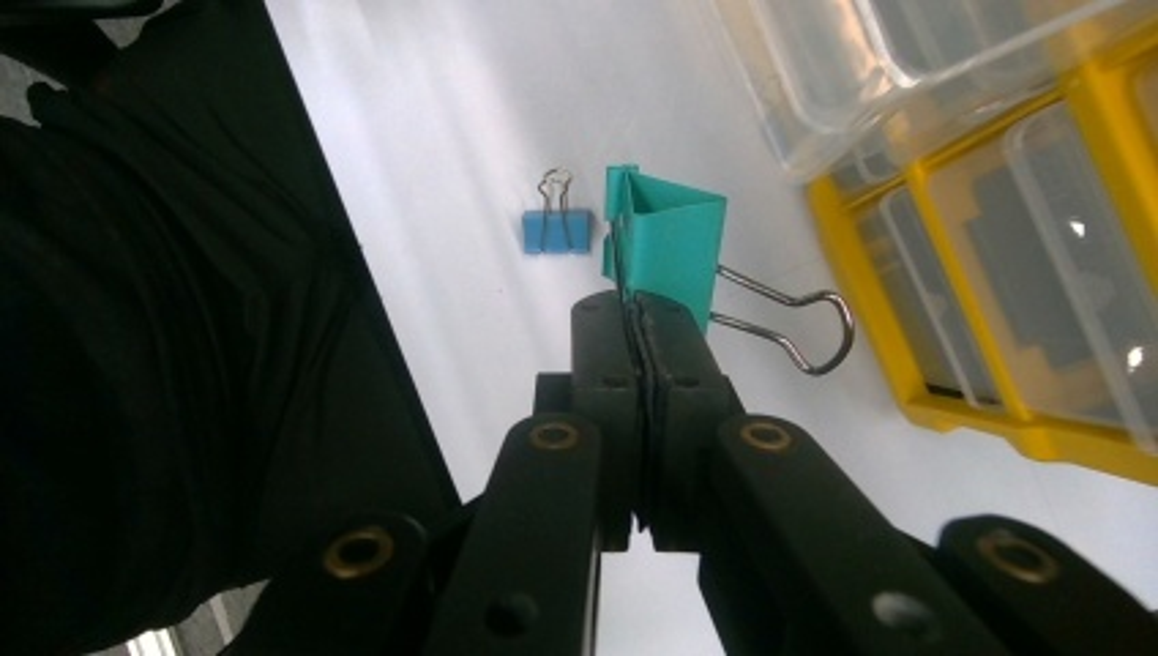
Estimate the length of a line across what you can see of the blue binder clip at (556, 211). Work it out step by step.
Actual size ≈ 3.8 cm
Opposite edges: (528, 211), (588, 211)
Apparent size = 588 - 528 = 60 px
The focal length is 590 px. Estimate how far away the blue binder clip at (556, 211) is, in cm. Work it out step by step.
Distance = focal length · actual size / apparent size = 590 · 3.8 / 60 = 37.4 cm
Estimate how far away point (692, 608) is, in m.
0.385
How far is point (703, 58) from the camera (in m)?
0.386
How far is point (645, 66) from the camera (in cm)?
38.8
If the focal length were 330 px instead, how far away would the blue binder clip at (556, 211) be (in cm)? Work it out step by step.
Distance = focal length · actual size / apparent size = 330 · 3.8 / 60 = 20.9 cm
